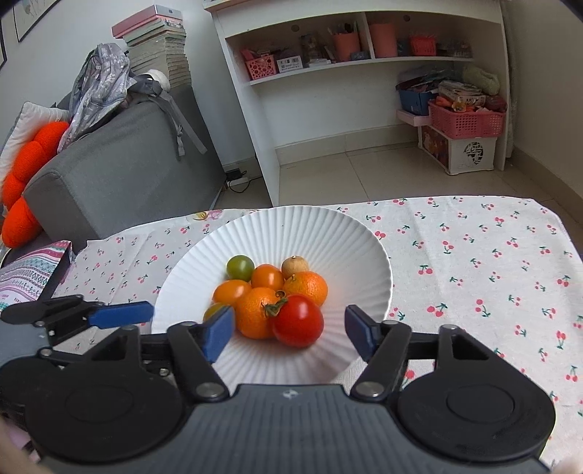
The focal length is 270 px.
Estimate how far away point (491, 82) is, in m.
0.64
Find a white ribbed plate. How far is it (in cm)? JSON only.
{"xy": [337, 245], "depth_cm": 24.6}
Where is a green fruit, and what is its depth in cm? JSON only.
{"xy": [239, 267], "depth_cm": 25.1}
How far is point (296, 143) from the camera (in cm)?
121.1
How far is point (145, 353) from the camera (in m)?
0.08
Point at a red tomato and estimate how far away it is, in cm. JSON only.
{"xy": [298, 323], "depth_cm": 17.5}
